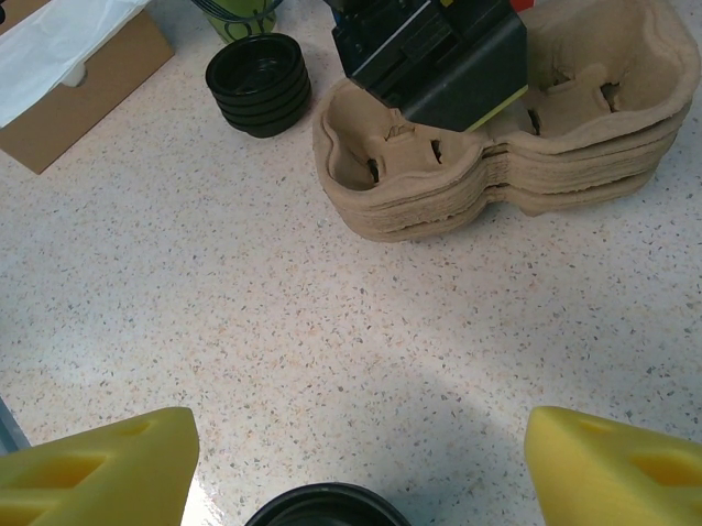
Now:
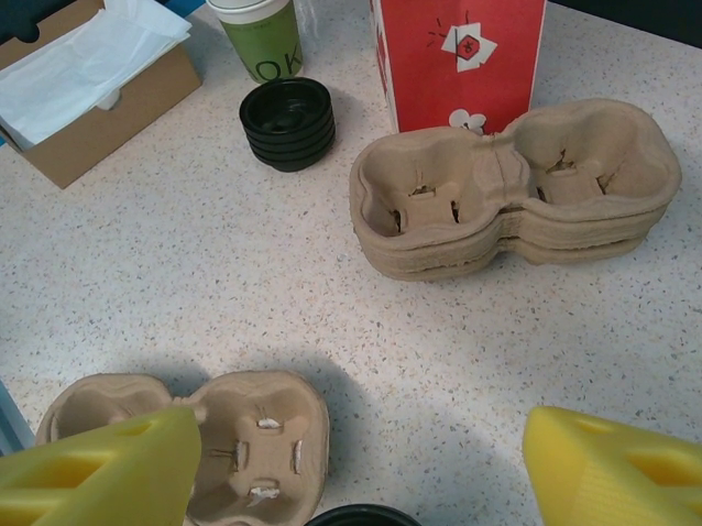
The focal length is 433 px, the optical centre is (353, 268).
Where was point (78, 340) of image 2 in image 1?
[58, 326]
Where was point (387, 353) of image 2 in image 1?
[372, 321]
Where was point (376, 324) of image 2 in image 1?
[360, 290]
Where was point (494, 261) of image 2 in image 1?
[485, 214]
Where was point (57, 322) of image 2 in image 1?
[37, 310]
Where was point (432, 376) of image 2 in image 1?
[421, 343]
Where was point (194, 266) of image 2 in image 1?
[171, 243]
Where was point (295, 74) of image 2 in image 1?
[267, 32]
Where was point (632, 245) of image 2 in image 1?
[636, 183]
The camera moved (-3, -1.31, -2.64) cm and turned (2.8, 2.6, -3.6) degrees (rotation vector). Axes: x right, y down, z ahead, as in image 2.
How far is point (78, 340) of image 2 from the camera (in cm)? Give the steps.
Same point in image 1: (58, 326)
Lens distortion: small
Corrected for the turn = (58, 326) rotated by (-2.8, -2.6, 3.6) degrees = (22, 330)
Parallax in x = 22 − 78 = -56 px
Pixels from centre = 22 − 353 = -331 px
Depth = (focal length × move right − pixels from centre × move ahead) / parallax = (433 × (-3) − (-331) × (-2.64)) / (-56) = (-1299 − 873.84) / (-56) = -2172.84 / (-56) = 38.8 cm
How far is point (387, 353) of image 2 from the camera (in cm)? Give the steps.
Same point in image 1: (372, 321)
Lens distortion: small
Corrected for the turn = (372, 321) rotated by (-2.8, -2.6, 3.6) degrees = (348, 343)
Parallax in x = 348 − 387 = -39 px
Pixels from centre = 348 − 353 = -5 px
Depth = (focal length × move right − pixels from centre × move ahead) / parallax = (433 × (-3) − (-5) × (-2.64)) / (-39) = (-1299 − 13.2) / (-39) = -1312.2 / (-39) = 33.6 cm
